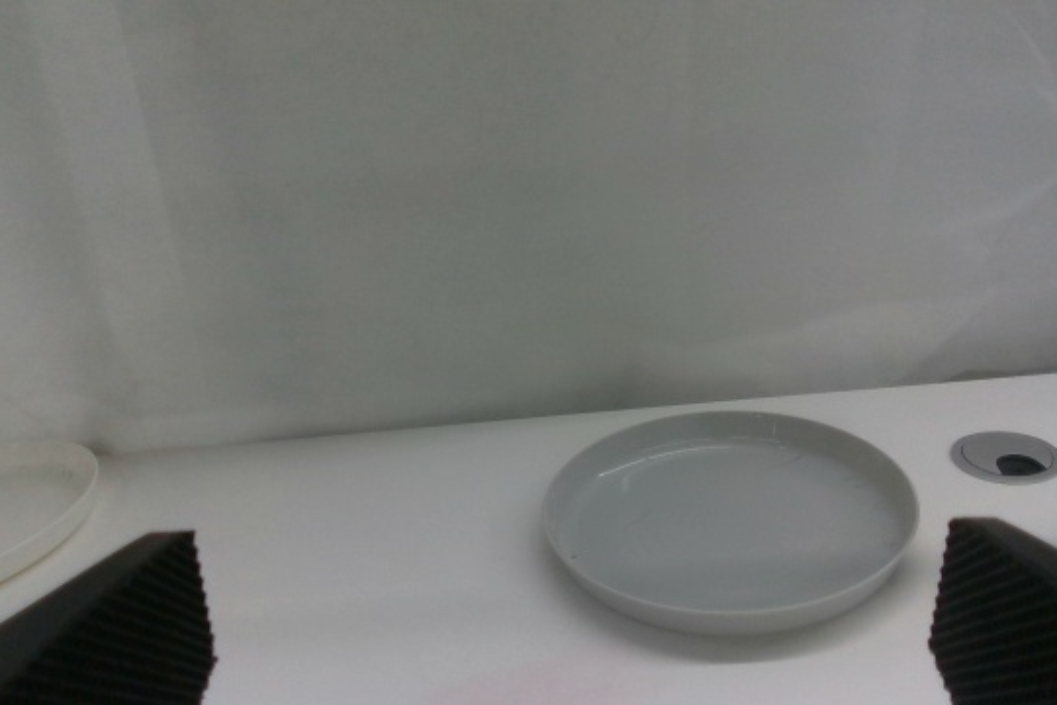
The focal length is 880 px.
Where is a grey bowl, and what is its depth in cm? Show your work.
Location: (729, 514)
Opposite edges: (543, 523), (917, 523)
Span in the image = 917 − 543 = 374 px
Real span ≈ 18.2 cm
Distance = focal length × real span ÷ span in the image = 880 × 18.2 ÷ 374 = 42.8 cm
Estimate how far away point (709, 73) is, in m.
0.54
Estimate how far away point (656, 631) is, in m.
0.39
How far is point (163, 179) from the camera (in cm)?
55.8
